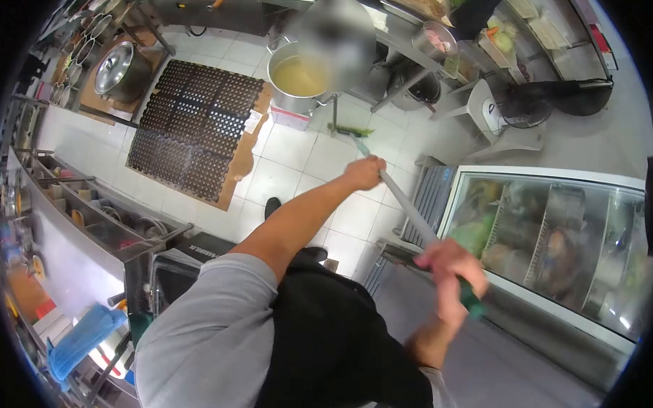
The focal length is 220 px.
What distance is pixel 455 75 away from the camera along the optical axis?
1.35m

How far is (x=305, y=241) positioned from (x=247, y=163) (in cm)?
114.9

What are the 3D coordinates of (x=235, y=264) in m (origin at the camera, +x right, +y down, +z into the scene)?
(-0.114, 0.075, 0.251)

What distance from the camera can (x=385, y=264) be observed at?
47.91 inches

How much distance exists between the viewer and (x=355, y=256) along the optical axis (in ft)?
5.33

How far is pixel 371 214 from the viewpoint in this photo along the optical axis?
1.61m

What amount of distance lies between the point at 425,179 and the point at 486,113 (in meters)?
0.72

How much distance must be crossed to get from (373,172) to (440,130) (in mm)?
1447

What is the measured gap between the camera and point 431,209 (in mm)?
1232

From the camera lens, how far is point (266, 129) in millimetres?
1391

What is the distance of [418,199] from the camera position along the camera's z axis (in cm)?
135.8

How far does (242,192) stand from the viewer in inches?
55.15

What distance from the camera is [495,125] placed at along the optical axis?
1.21 m

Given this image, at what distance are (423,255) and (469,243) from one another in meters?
1.00

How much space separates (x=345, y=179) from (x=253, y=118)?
3.604ft

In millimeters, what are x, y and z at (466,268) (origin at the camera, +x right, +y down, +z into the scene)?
(164, 75, 211)

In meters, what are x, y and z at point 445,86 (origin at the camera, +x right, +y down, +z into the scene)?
(1.063, -1.059, 1.548)

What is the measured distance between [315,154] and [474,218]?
110.1 cm
